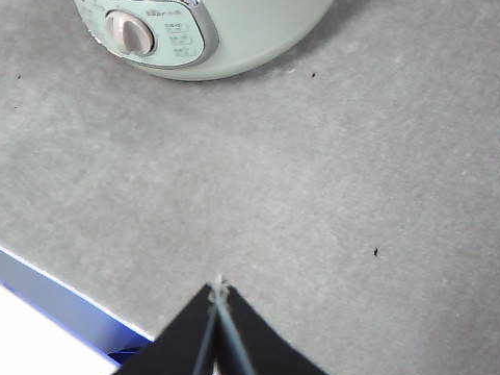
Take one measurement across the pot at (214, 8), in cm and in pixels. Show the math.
Real size ≈ 19.6 cm
Opposite edges: (81, 18), (321, 18)
Size in pixels = 321 - 81 = 240 px
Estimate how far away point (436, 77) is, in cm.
37.5
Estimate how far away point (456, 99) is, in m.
0.364
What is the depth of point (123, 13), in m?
0.336
